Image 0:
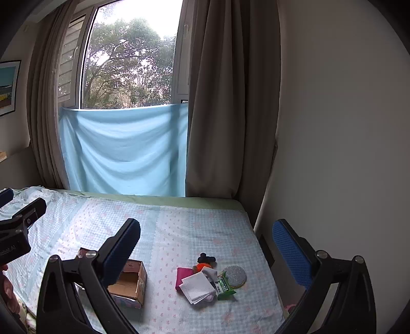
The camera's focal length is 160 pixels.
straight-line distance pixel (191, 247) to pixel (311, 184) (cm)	63
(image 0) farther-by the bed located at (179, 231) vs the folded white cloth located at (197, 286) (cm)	31
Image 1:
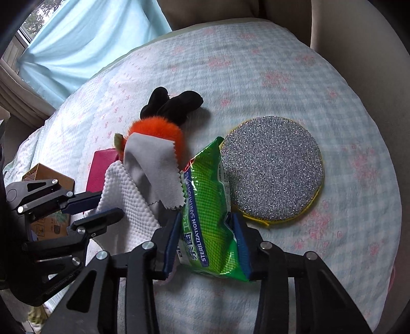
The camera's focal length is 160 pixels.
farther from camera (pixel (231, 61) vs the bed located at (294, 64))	pixel (231, 61)
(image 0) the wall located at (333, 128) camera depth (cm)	44
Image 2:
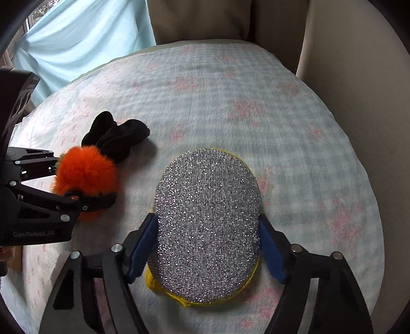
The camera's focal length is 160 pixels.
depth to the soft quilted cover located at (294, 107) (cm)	17
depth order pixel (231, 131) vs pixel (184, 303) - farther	pixel (231, 131)
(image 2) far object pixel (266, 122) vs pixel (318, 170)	pixel (266, 122)
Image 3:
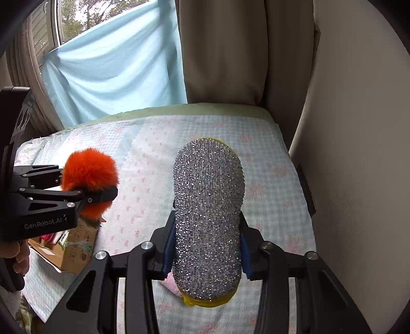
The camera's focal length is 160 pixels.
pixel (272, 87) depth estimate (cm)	56
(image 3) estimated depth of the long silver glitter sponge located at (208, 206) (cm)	9
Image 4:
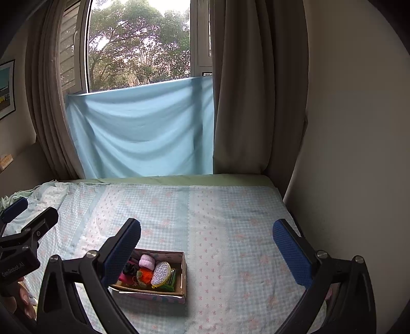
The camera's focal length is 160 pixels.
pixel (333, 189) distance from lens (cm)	57
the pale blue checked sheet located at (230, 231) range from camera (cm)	69
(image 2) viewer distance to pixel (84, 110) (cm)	24
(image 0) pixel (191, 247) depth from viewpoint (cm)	70
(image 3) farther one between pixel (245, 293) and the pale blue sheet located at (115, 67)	pale blue sheet located at (115, 67)
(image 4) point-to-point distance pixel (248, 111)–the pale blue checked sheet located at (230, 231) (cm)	62
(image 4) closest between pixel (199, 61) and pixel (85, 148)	pixel (199, 61)
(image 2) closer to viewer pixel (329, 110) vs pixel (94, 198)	pixel (94, 198)
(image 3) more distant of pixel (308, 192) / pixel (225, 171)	pixel (308, 192)
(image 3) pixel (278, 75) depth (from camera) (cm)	51
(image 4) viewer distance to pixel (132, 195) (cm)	88
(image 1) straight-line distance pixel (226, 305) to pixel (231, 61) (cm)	34
